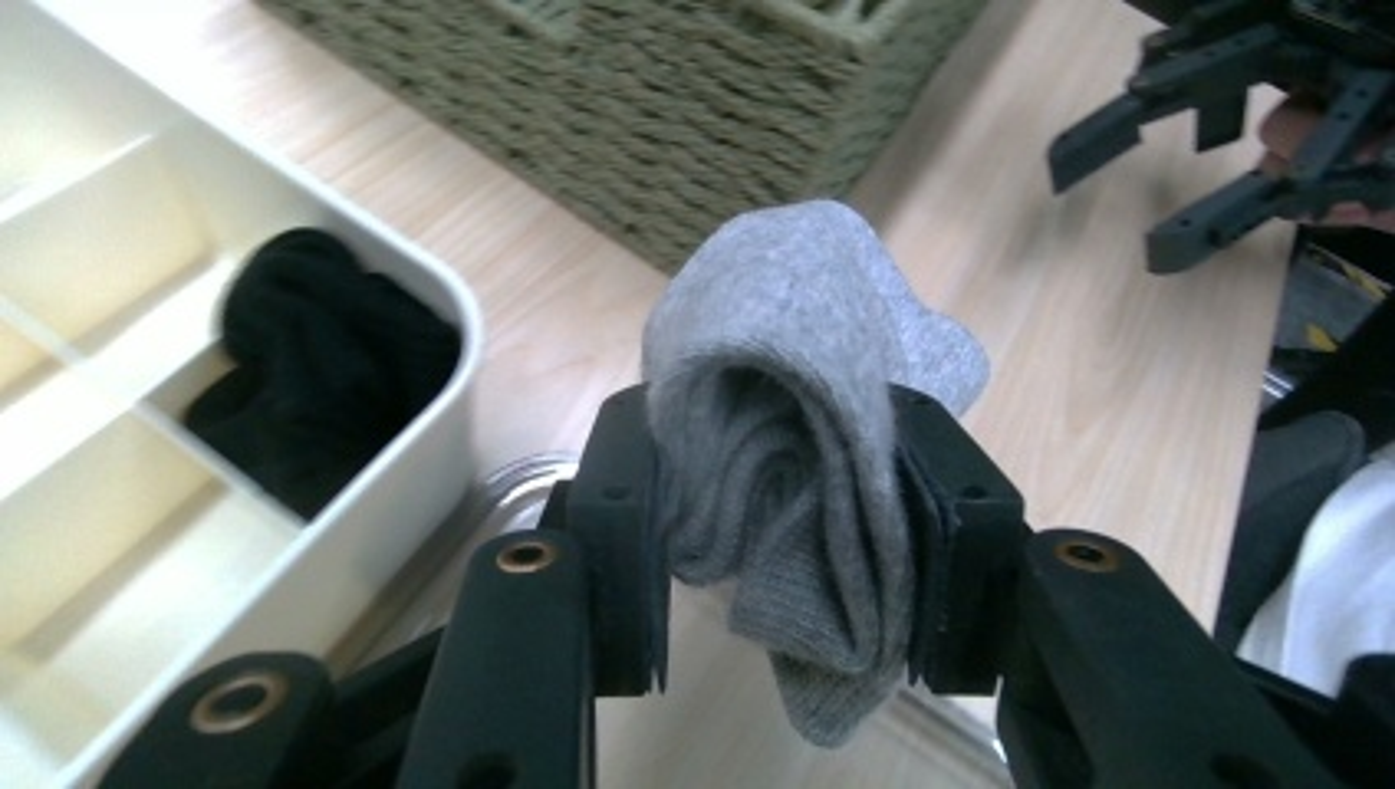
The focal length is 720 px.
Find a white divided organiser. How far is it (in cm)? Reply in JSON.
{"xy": [166, 573], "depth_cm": 19.1}
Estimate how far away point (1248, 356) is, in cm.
32.4
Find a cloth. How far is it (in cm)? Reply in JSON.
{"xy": [337, 343], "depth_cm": 15.5}
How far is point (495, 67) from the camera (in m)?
0.244
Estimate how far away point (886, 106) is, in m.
0.270
